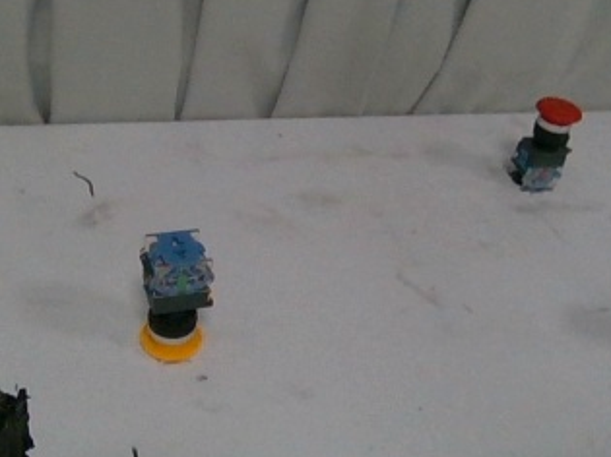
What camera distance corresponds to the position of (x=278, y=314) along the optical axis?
510mm

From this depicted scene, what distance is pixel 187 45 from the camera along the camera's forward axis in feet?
2.05

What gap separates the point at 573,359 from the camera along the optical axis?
0.52 m

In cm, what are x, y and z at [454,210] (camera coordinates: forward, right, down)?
(64.0, 12.1, -1.5)

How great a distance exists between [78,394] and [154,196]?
0.641ft

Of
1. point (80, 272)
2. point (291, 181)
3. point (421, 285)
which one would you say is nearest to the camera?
point (80, 272)

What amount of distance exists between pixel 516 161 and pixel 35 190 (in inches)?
15.82

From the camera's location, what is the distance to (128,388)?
44.1 centimetres

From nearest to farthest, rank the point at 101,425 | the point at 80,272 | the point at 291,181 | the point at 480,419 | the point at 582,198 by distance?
1. the point at 101,425
2. the point at 480,419
3. the point at 80,272
4. the point at 291,181
5. the point at 582,198

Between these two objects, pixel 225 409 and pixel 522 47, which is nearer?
pixel 225 409

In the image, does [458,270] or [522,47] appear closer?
[458,270]

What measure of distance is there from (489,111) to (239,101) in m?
0.26

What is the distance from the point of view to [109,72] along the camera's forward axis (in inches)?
24.20

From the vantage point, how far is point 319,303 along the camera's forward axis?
20.68 inches

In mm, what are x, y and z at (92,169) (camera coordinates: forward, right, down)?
(601, -168, -46)

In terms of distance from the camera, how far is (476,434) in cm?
45.8

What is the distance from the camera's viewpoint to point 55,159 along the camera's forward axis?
602mm

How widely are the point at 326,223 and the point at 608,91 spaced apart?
0.38 m

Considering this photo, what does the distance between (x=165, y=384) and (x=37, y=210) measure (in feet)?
0.60

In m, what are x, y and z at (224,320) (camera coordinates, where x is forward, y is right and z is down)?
(0.496, -0.053, 0.059)

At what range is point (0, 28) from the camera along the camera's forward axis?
562 mm

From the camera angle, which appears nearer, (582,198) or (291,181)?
(291,181)

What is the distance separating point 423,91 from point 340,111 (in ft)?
0.27
